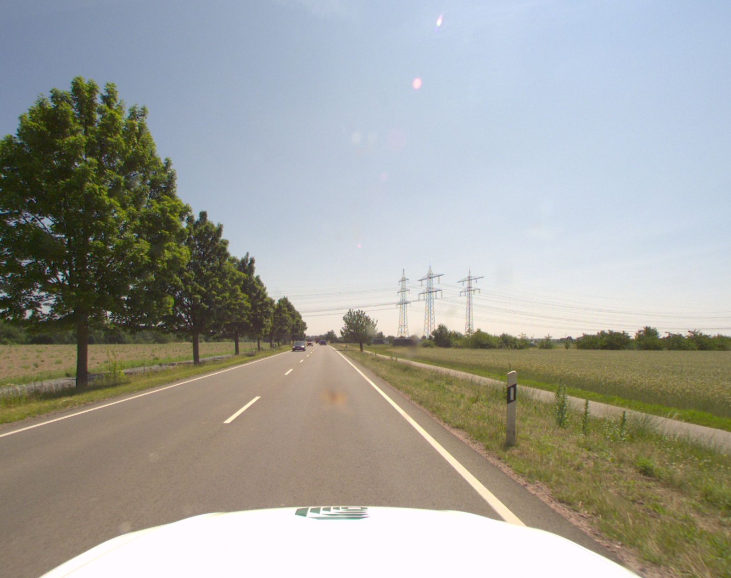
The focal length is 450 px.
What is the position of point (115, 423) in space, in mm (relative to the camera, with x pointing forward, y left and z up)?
(7839, 4764, -2520)

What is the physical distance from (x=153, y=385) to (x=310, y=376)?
642cm

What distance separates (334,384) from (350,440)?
28.1 feet

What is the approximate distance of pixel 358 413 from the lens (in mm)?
9138

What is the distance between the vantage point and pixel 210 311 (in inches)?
1156

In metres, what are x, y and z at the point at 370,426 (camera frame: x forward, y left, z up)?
(7.75, -0.05, -2.42)

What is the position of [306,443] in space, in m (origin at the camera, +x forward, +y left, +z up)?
(6.35, 0.89, -2.26)

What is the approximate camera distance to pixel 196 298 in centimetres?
2803

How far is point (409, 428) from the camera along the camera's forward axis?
7552 mm

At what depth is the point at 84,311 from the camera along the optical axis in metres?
14.9

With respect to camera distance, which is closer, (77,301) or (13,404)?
(13,404)

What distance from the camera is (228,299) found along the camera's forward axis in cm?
3441

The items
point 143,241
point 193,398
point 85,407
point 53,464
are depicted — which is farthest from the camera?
point 143,241

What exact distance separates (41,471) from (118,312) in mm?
11815

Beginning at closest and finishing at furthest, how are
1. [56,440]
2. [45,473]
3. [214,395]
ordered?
[45,473] → [56,440] → [214,395]

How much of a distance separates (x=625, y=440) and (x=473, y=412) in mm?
2906

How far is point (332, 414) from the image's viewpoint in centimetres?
902

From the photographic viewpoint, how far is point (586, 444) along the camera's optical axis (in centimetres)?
721

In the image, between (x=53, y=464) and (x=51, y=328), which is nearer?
(x=53, y=464)

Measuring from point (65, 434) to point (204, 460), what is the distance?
3313 mm

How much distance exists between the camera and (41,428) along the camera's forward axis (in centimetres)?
736

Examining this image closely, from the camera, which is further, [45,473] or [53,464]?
[53,464]

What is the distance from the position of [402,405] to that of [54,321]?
15208 millimetres
